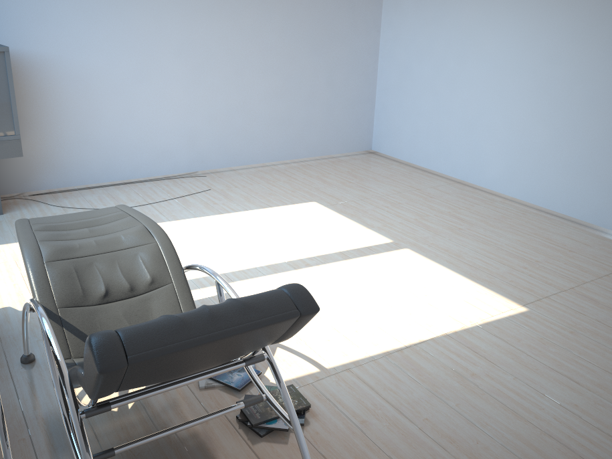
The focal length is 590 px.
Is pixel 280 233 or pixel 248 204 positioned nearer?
pixel 280 233

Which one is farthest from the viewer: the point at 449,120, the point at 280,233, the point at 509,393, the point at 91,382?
the point at 449,120

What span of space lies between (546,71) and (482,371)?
11.8ft

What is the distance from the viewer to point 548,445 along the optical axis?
2.75m

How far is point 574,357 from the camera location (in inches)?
136

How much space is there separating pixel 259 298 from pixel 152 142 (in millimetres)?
4793

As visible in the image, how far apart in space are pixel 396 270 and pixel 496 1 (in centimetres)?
330

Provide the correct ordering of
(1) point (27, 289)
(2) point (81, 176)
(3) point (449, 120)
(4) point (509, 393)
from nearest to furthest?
1. (4) point (509, 393)
2. (1) point (27, 289)
3. (2) point (81, 176)
4. (3) point (449, 120)

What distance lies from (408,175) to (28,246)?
16.3ft

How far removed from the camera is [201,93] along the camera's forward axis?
651cm

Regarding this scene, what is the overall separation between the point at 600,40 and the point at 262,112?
11.9ft

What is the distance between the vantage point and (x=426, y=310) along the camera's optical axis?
3939 mm

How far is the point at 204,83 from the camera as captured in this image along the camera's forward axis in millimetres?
6492

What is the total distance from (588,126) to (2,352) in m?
5.04

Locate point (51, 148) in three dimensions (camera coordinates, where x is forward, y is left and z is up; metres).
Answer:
(5.84, 2.50, 0.79)

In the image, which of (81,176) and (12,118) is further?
(81,176)

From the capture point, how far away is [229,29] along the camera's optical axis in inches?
254

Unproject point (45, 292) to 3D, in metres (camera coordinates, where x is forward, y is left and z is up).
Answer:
(2.74, 1.20, -0.29)

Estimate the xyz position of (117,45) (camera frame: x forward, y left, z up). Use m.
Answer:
(5.87, 1.87, 1.82)

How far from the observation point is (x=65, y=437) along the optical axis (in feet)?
8.86

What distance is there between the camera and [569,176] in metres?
5.67

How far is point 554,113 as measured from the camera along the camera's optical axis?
5.68 m

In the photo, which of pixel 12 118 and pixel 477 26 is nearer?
pixel 12 118
